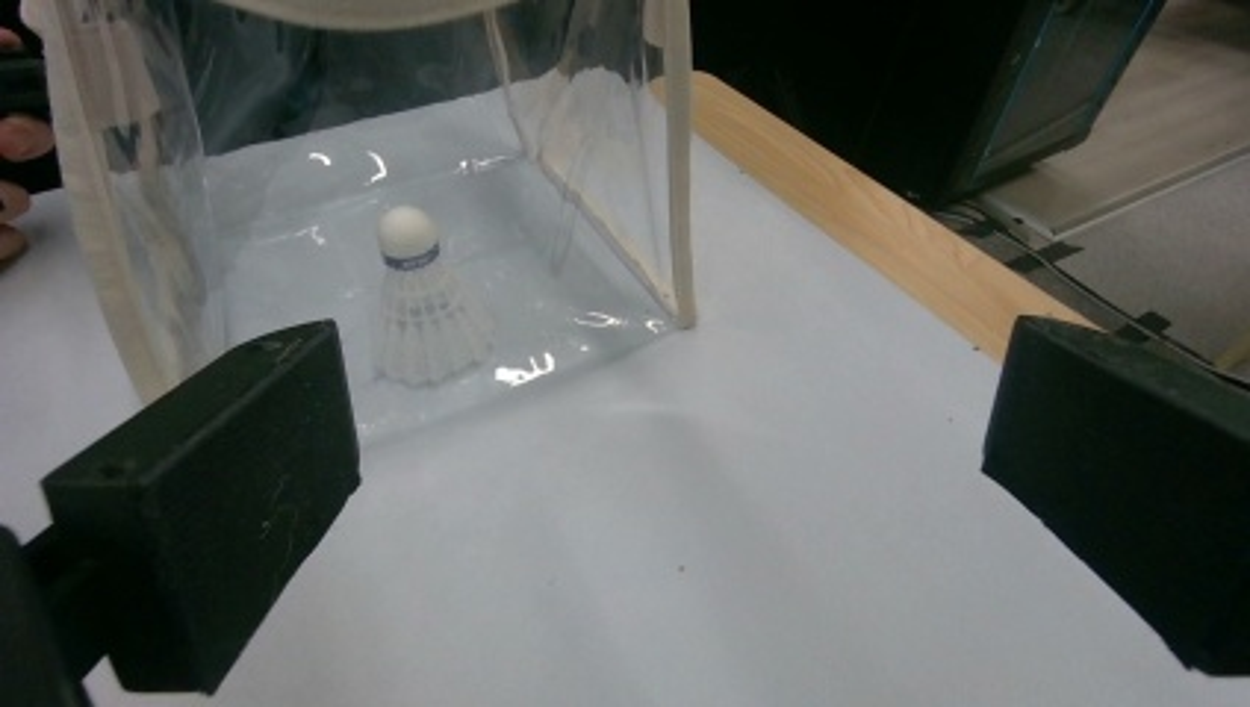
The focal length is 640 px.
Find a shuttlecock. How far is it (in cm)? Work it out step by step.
Position in the image: (420, 310)
Endpoints: (436, 225), (436, 384)
Size in the image = 384 - 225 = 159 px
Actual size ≈ 7.9 cm
Distance = focal length · actual size / size in the image = 640 · 7.9 / 159 = 31.8 cm
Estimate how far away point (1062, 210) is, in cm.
158.2
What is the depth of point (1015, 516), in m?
0.269
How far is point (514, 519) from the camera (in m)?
0.267
